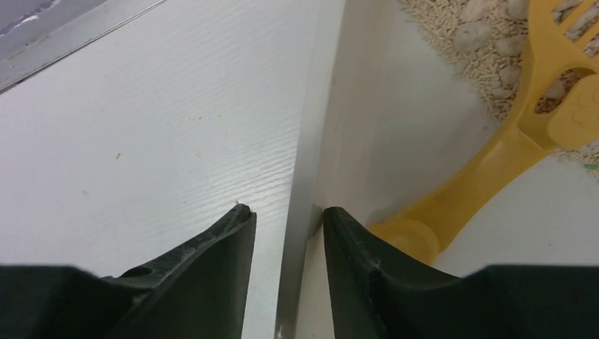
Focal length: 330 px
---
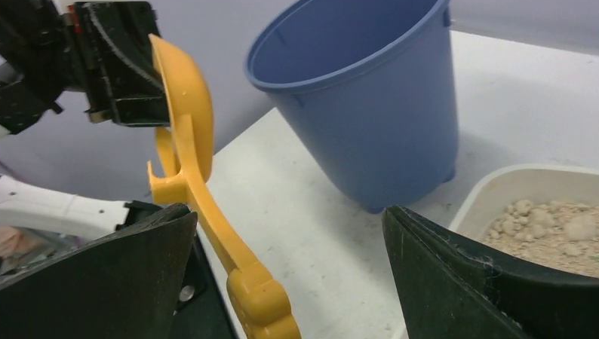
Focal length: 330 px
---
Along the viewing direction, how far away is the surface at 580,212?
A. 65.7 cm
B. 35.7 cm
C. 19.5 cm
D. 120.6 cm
B
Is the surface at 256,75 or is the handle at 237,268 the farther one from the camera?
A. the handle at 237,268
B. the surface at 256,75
B
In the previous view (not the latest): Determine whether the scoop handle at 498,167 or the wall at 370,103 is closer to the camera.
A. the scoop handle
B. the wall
A
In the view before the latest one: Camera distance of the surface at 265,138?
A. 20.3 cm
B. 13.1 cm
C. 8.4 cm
A
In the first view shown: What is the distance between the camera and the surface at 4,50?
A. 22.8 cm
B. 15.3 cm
A
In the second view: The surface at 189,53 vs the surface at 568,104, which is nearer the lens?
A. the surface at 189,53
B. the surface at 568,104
B
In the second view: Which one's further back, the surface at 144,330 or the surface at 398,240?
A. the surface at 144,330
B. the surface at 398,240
B
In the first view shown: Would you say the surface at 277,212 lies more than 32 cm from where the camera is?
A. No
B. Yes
A
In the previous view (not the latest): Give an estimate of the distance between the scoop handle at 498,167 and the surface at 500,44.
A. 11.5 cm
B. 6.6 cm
B
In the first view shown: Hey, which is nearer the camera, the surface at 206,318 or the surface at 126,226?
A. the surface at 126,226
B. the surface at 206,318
B
